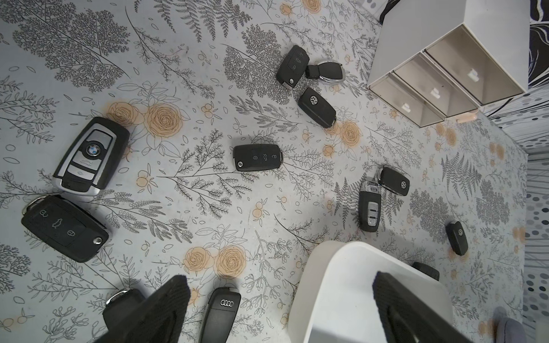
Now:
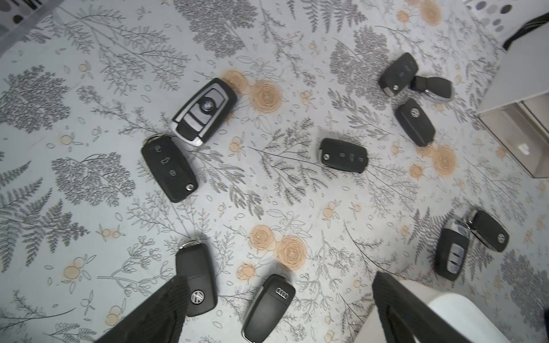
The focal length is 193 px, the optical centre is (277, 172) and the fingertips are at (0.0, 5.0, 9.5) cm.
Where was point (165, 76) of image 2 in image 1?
[30, 128]
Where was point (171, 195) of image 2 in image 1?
[77, 256]
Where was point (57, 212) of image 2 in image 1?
out of view
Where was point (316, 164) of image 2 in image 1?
[235, 172]
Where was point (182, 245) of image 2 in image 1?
[108, 299]
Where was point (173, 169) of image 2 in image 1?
[71, 228]
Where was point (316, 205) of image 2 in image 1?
[244, 209]
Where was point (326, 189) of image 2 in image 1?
[251, 192]
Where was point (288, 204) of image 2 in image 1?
[216, 218]
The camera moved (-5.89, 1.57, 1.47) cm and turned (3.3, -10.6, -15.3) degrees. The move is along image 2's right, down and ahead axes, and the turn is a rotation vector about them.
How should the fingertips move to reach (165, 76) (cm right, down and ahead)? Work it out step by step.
Same point in image 1: (30, 128)
Lens distortion: small
With the camera's turn undone = (30, 128) rotated by (-3.3, 10.6, 15.3) degrees = (124, 99)
Shift in x = 124 - 165 = -41 px
Pixels from centre = 124 - 277 = -153 px
Depth = (focal length × move right - pixels from centre × move ahead) / shift = (193 × (-5.89) - (-153) × 1.47) / (-41) = (-1136.77 - (-224.91)) / (-41) = -911.86 / (-41) = 22.2 cm
Right of the camera ≈ -12.9 cm
Down from the camera ≈ -10.5 cm
Offset = (right, down, depth) - fingertips = (-12.9, -10.5, 22.2) - (0.0, 5.0, 9.5) = (-12.9, -15.5, 12.7) cm
Between the fingers? no
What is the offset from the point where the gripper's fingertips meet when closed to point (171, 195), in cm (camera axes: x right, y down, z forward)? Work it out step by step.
Same point in image 1: (77, 256)
Lens distortion: small
With the camera's turn undone = (77, 256) rotated by (-3.3, 10.6, 15.3) degrees = (124, 211)
Shift in x = 124 - 171 = -47 px
Pixels from centre = 124 - 277 = -153 px
Depth = (focal length × move right - pixels from centre × move ahead) / shift = (193 × (-5.89) - (-153) × 1.47) / (-47) = (-1136.77 - (-224.91)) / (-47) = -911.86 / (-47) = 19.4 cm
Right of the camera = (x - centre x) × depth / focal length = (171 - 277) × 19.4 / 193 = -10.7 cm
Down from the camera = (y - centre y) × depth / focal length = (195 - 172) × 19.4 / 193 = 2.3 cm
Offset = (right, down, depth) - fingertips = (-10.7, 2.3, 19.4) - (0.0, 5.0, 9.5) = (-10.7, -2.7, 9.9) cm
Between the fingers? no
